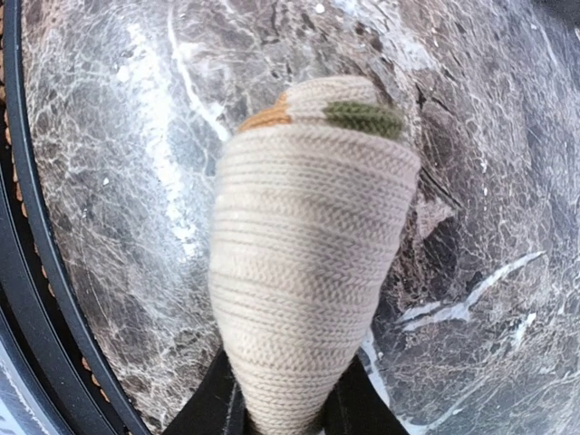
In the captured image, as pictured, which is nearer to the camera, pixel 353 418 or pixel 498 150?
pixel 353 418

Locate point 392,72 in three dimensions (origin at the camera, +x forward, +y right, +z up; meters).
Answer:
(0.084, 0.034, 0.045)

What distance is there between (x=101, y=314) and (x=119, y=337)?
0.01 metres

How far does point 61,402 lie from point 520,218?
212 mm

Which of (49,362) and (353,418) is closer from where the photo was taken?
(353,418)

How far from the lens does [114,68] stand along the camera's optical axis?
8.0 centimetres

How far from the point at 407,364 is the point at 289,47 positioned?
0.12 m

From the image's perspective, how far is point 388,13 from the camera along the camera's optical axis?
8.1cm

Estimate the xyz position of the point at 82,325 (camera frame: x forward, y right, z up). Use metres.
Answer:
(0.095, -0.074, -0.040)

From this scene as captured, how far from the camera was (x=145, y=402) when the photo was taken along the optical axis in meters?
0.10

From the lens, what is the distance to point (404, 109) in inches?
3.41

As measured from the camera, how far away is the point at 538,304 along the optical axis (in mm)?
102

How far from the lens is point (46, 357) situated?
0.10 metres

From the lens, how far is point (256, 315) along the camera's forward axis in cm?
5.1

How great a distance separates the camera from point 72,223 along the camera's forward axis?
8.8cm

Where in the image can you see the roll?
(308,245)

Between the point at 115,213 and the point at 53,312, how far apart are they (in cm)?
5.3
